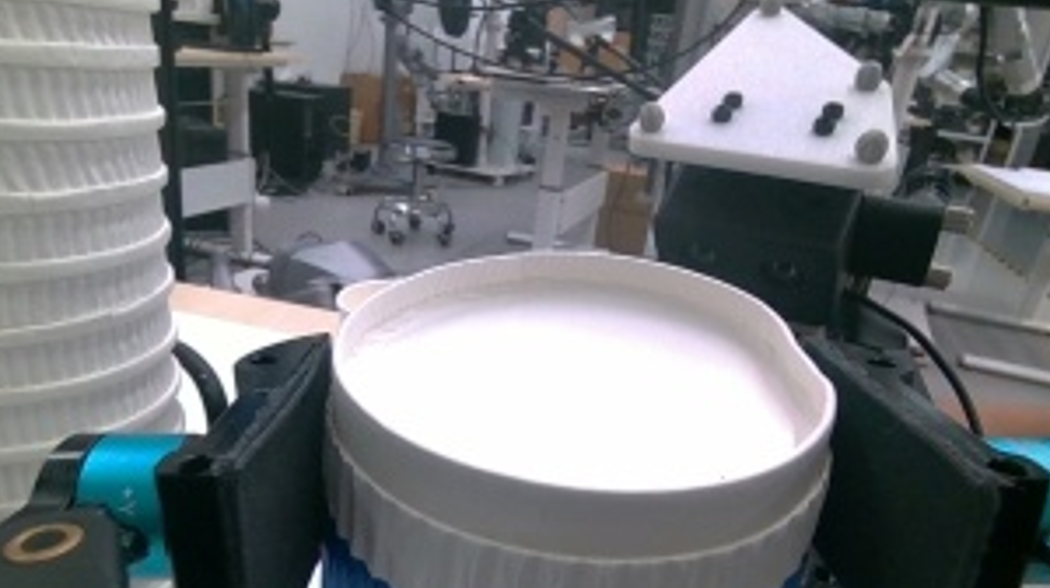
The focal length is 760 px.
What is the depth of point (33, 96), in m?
0.149
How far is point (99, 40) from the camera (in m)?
0.157
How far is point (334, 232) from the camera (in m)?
3.314
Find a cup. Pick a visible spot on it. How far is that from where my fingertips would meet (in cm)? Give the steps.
Where the fingertips would meet: at (564, 423), depth ~ 11.2 cm
Cup: at (575, 400), depth ~ 8.8 cm
Ahead = object depth - fingertip depth = 8.8 - 11.2 = -2.4 cm
Right of the fingertips ~ -0.1 cm
Down from the fingertips ~ -0.4 cm
Straight-line distance = sqrt(ahead**2 + right**2 + down**2) = sqrt((-2.4)**2 + (-0.1)**2 + (-0.4)**2) = 2.4 cm
